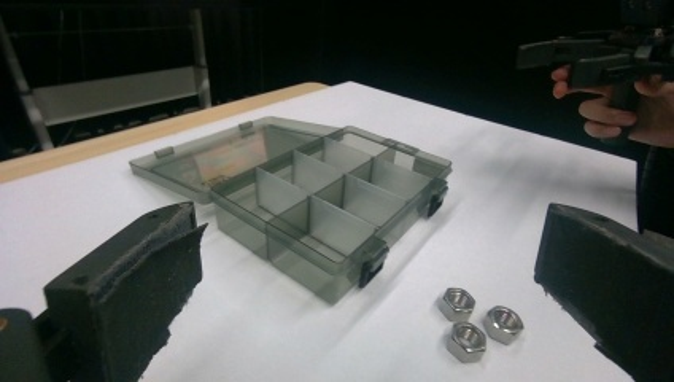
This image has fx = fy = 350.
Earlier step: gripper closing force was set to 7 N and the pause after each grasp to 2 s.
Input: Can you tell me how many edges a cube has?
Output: A cube has 12 edges.
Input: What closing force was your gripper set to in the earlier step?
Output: Your gripper's closing force was set to 7 N.
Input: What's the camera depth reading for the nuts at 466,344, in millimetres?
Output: 221
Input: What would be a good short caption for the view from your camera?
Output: Sorting hardware at a white table
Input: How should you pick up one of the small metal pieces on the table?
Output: Close your jaws gently on two opposite flat sides so it doesn't slip or spin.
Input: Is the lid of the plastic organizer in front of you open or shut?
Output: The organizer's lid is open.
